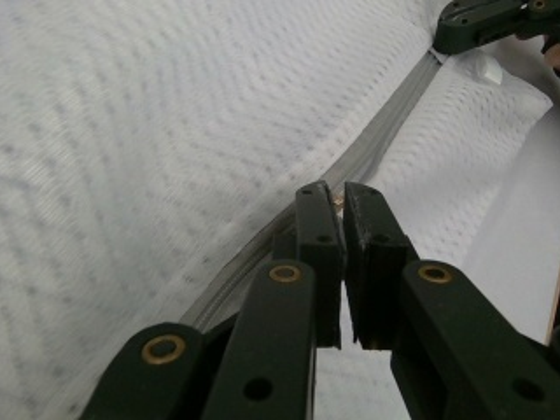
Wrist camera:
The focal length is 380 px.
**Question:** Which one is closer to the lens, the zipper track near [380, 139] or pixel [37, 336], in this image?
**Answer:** Between the zipper track near [380, 139] and pixel [37, 336], the lens is nearest to pixel [37, 336].

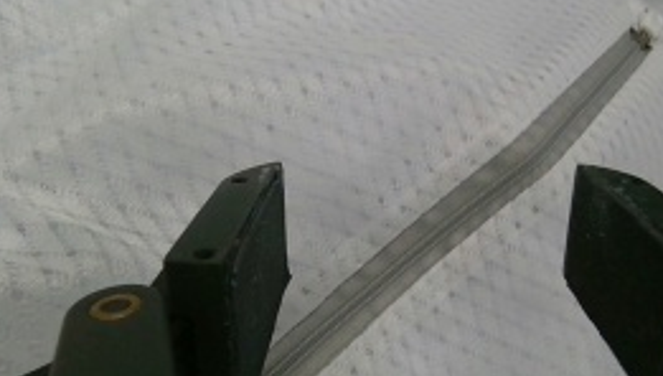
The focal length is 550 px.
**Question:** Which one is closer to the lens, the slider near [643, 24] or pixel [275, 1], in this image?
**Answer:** Between the slider near [643, 24] and pixel [275, 1], the lens is nearest to pixel [275, 1].

